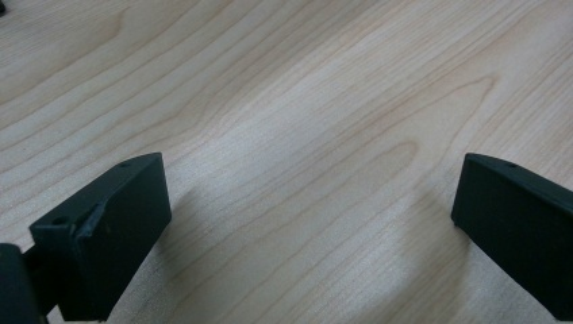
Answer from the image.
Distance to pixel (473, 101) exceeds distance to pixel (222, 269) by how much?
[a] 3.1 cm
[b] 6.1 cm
[a]
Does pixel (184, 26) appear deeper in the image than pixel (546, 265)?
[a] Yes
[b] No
[a]
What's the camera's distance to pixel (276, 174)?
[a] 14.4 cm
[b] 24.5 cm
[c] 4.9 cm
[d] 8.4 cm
[a]
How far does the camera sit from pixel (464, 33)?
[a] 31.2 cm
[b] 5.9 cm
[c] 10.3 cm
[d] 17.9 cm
[d]
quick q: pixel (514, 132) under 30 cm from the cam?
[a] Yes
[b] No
[a]
